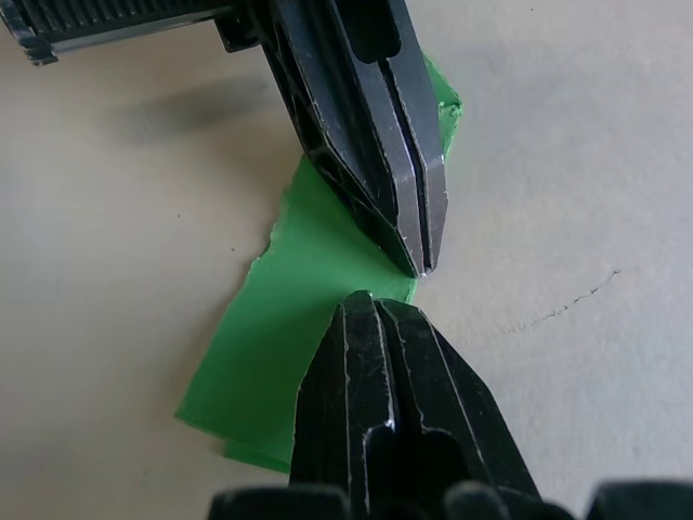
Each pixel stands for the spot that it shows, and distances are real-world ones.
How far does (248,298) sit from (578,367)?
0.275 feet

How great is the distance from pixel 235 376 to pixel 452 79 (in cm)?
10.7

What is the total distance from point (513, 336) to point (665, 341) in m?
0.042

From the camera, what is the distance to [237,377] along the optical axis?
3.85 inches

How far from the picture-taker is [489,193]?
12.0 cm

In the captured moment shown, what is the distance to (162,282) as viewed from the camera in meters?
0.105

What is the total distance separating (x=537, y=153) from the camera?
126mm

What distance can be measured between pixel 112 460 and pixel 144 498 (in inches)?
0.43

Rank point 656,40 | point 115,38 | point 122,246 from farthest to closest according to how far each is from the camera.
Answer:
point 656,40
point 122,246
point 115,38

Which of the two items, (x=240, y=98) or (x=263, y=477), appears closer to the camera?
(x=263, y=477)

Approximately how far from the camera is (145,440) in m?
0.092

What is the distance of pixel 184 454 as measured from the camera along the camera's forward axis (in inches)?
3.61

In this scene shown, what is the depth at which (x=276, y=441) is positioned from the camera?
93 millimetres

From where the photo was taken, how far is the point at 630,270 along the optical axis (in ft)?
0.381

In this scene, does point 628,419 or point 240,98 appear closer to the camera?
point 628,419

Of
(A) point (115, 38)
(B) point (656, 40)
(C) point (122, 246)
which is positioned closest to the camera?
(A) point (115, 38)

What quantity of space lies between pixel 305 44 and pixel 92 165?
0.069 m

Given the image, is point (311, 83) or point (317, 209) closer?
point (311, 83)

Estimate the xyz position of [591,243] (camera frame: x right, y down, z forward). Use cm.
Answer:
(6.8, -0.4, 11.8)

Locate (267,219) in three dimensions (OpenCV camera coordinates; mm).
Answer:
(-21, -10, 114)

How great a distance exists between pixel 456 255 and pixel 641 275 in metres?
0.053

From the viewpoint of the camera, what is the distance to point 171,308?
103mm

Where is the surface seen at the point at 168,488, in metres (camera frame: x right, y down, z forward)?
(-0.038, 0.049, 0.089)
